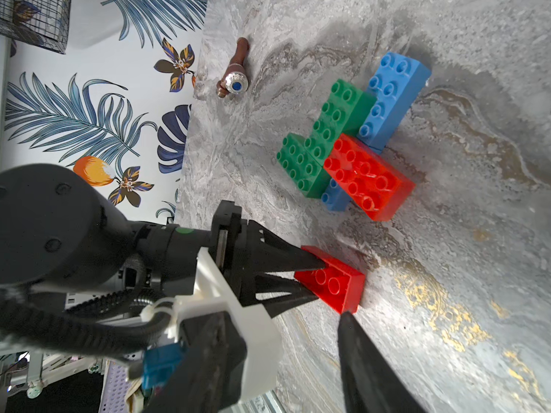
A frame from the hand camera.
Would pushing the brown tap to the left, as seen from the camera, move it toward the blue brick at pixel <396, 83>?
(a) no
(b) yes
(a) no
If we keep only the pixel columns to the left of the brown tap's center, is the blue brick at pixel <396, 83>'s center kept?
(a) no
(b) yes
(a) no
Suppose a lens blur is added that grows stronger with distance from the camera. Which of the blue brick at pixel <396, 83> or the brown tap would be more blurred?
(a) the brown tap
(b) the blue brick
(a) the brown tap
